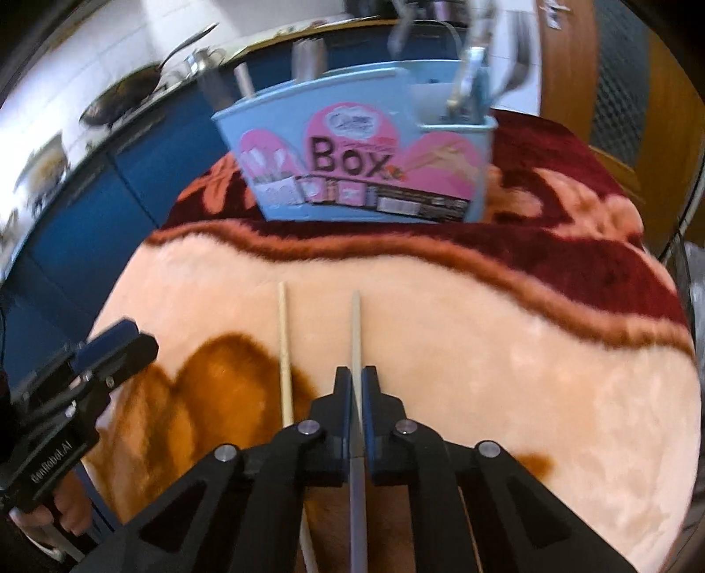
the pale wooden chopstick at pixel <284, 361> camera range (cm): 13.8
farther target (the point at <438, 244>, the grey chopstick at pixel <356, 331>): point at <438, 244>
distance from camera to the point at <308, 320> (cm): 15.1
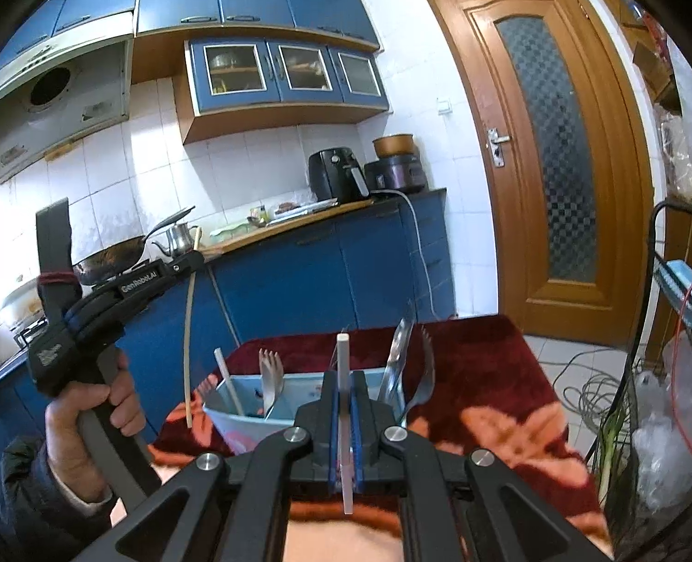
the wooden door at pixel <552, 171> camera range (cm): 92.9
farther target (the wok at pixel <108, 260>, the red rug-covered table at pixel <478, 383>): wok
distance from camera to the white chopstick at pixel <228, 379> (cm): 27.8
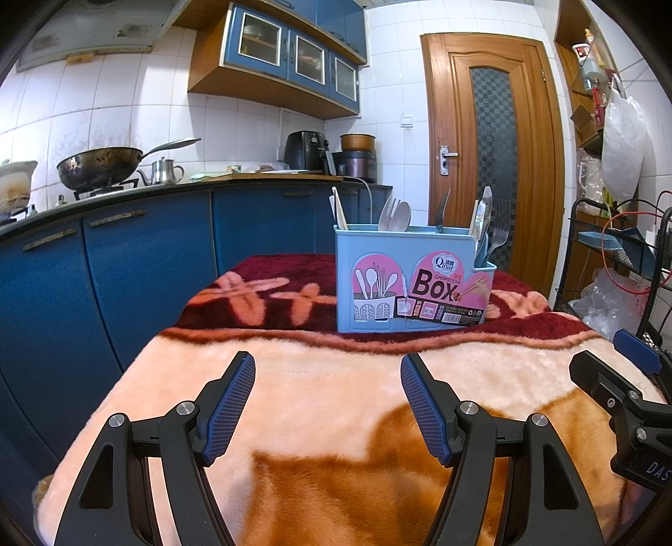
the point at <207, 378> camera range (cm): 19.2
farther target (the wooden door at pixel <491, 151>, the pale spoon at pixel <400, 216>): wooden door
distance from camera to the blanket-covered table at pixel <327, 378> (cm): 20.0
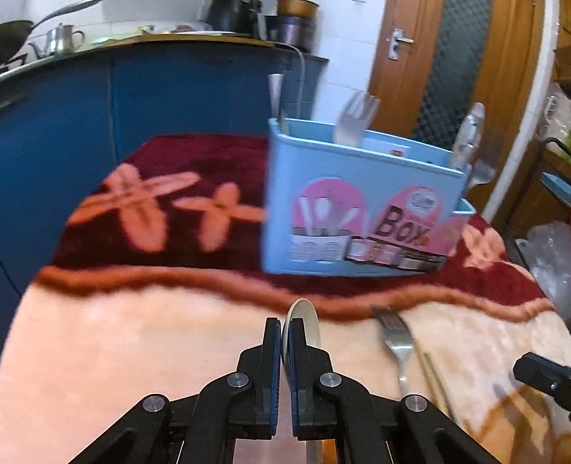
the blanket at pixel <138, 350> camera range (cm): 13.7
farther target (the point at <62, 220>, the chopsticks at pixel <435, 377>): point at <62, 220>
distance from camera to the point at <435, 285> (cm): 22.4
